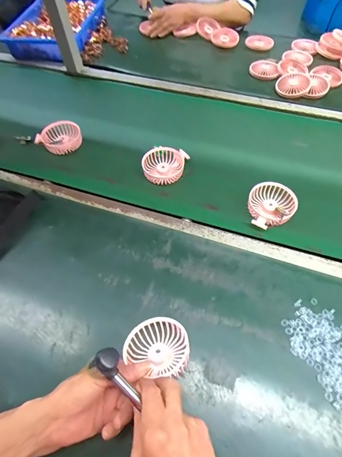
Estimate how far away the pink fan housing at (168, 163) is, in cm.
60.1
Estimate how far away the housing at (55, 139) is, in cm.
65.5
